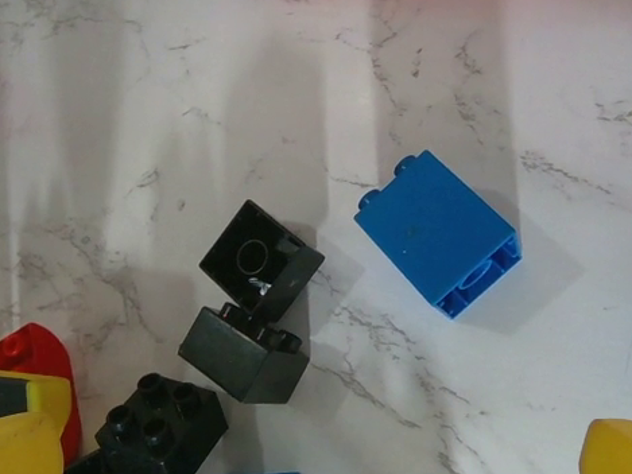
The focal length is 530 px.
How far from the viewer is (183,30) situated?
27.2cm

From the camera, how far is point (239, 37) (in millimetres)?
255

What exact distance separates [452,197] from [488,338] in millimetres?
50

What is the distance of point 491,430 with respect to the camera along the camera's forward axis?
0.539 feet

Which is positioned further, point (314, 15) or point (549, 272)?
point (314, 15)

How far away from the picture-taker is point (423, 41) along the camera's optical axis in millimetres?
213

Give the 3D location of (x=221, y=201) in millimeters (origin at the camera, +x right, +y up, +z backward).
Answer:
(-41, 16, -231)

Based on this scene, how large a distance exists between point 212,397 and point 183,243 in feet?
0.239

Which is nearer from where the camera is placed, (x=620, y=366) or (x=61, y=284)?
(x=620, y=366)

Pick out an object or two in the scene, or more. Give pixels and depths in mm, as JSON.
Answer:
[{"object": "blue brick", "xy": [437, 232], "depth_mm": 156}]

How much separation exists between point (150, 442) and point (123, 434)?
1.4 centimetres

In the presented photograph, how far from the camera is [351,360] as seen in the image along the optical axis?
18.9 centimetres

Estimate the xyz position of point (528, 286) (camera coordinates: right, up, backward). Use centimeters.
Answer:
(6.9, -1.6, -17.1)

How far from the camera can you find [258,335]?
0.174 m

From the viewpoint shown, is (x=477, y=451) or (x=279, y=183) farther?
(x=279, y=183)

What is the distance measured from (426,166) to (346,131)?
60mm

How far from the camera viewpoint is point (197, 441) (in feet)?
0.605

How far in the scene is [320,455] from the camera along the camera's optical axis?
184mm
